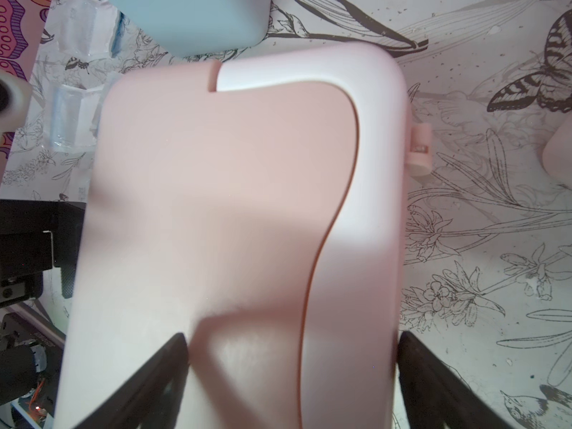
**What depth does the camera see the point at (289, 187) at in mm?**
Around 90 mm.

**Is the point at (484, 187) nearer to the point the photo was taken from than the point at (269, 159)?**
No.

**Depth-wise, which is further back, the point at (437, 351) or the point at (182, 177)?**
The point at (437, 351).

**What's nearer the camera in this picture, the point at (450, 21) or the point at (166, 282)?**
The point at (166, 282).

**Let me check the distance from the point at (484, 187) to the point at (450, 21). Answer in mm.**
Around 148 mm.

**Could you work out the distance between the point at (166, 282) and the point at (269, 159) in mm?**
Around 68 mm.

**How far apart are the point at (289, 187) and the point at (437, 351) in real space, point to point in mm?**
Around 202 mm.

